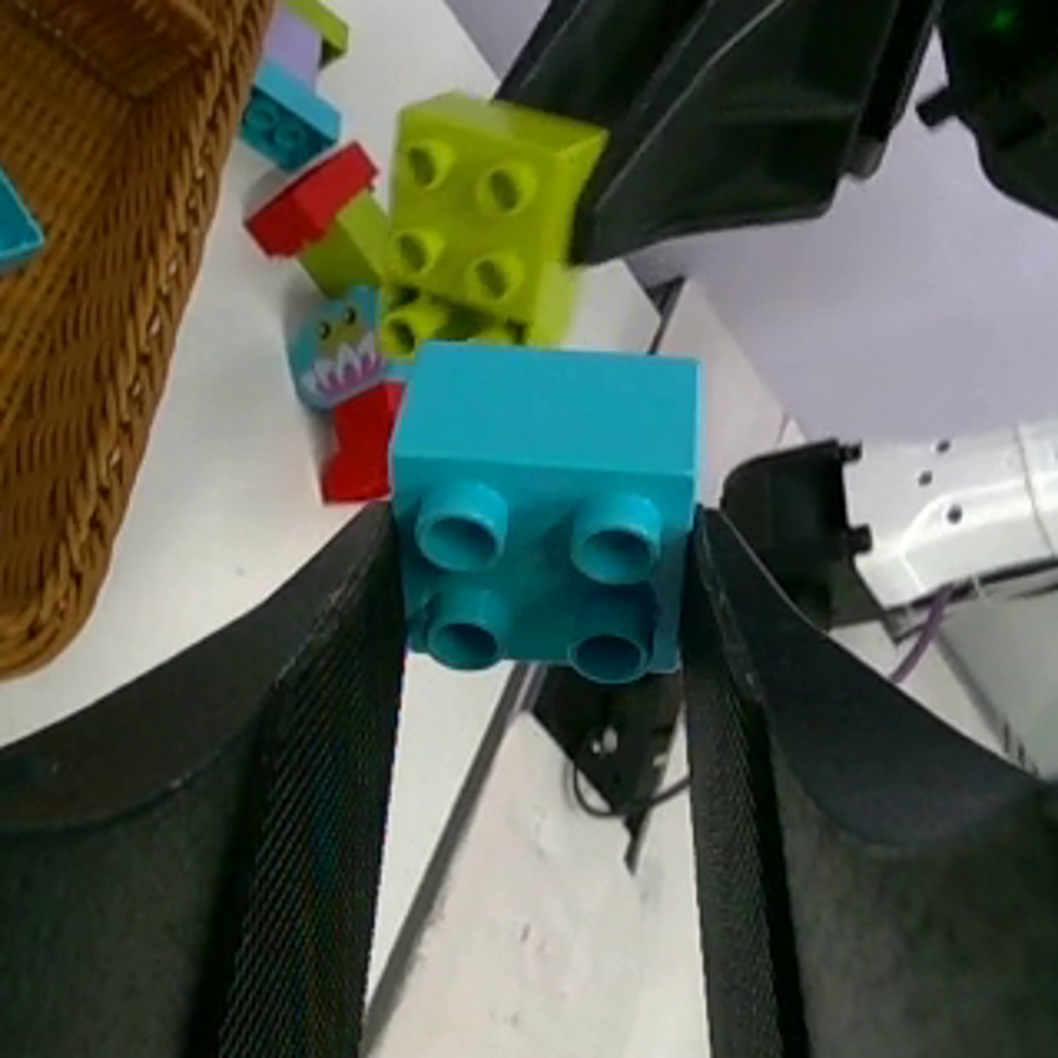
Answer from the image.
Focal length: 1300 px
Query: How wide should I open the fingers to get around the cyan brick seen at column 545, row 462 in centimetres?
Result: Roughly 3.0 centimeters.
